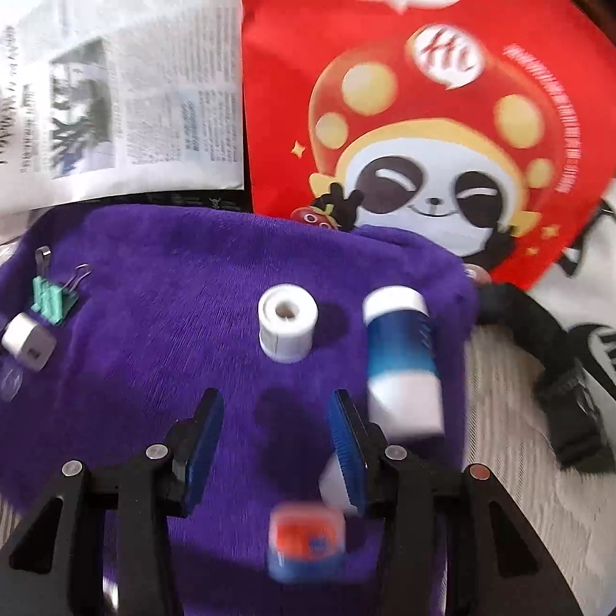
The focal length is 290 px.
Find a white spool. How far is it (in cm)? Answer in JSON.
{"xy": [288, 322], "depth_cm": 13.8}
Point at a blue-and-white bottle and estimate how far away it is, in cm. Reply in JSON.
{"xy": [401, 360], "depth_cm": 12.4}
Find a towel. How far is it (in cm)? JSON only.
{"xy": [157, 294], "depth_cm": 18.1}
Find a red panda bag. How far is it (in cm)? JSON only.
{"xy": [436, 119], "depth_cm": 10.0}
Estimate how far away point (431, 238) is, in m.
0.156
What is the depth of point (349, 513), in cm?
11.5
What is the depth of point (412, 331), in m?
0.131
